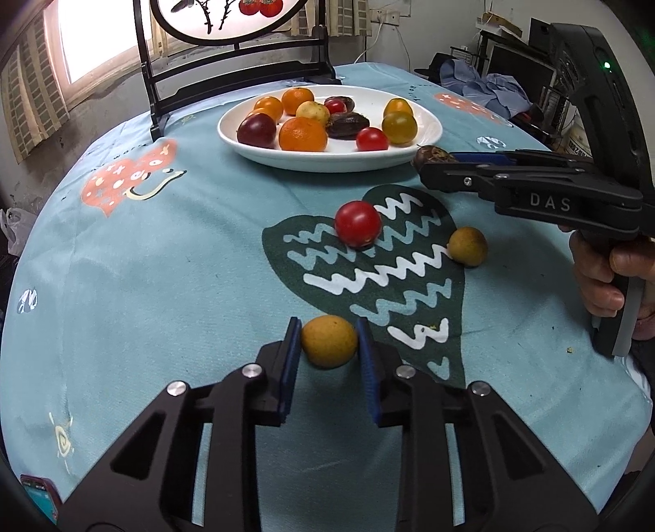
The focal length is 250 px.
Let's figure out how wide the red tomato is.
3 centimeters
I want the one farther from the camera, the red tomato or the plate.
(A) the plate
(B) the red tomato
A
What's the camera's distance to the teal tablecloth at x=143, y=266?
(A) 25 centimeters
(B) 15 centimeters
B
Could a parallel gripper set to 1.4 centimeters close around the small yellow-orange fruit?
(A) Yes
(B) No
B
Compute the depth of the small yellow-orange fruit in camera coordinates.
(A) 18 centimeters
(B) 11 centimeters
B
